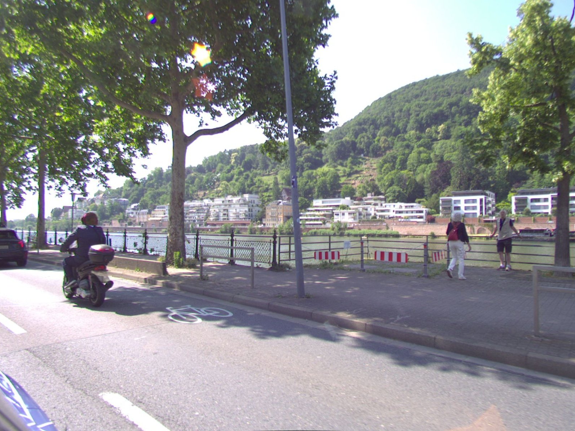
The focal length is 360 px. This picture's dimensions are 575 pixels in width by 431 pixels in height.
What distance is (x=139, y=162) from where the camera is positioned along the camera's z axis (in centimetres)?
2673

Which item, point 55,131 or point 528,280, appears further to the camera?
point 55,131

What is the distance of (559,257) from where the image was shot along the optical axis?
1028cm

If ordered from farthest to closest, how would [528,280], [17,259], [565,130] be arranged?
1. [17,259]
2. [565,130]
3. [528,280]

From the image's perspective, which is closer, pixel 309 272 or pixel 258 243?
pixel 309 272

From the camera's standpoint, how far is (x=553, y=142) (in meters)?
9.65

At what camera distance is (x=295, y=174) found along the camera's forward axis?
716 cm

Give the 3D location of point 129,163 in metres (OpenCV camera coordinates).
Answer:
(-11.50, -3.70, 26.59)

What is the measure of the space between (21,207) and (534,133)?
61.2 m

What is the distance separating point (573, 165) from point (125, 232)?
20863mm

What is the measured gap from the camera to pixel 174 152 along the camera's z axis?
41.5ft

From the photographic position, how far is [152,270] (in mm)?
10382

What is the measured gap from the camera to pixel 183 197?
12.7m

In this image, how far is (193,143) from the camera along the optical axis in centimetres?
1317

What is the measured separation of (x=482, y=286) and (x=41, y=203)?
25.9 m

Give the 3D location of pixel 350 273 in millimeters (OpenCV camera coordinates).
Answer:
(1882, 1684, 10638)

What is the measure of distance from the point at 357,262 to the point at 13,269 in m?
12.3

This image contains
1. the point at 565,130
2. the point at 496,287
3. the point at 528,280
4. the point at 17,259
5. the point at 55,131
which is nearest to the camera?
the point at 496,287

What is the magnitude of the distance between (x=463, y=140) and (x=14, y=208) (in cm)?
6011

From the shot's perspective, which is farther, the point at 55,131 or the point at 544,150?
the point at 55,131

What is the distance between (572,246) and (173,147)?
41.1 ft

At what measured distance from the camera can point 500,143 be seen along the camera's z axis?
10.4m

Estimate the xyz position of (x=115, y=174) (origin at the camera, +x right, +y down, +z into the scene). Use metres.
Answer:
(-13.42, -3.11, 28.49)
